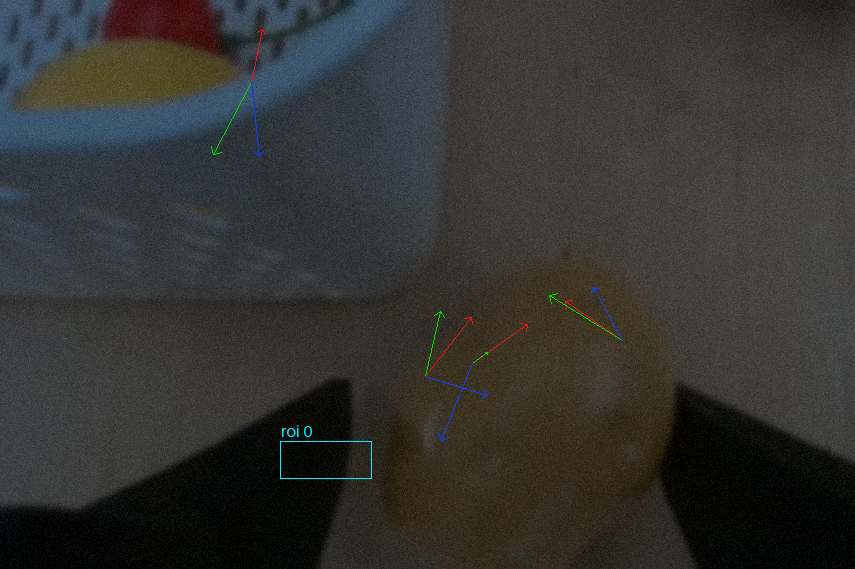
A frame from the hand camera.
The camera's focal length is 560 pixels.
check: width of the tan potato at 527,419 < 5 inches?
yes
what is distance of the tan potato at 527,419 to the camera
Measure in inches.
3.3 inches
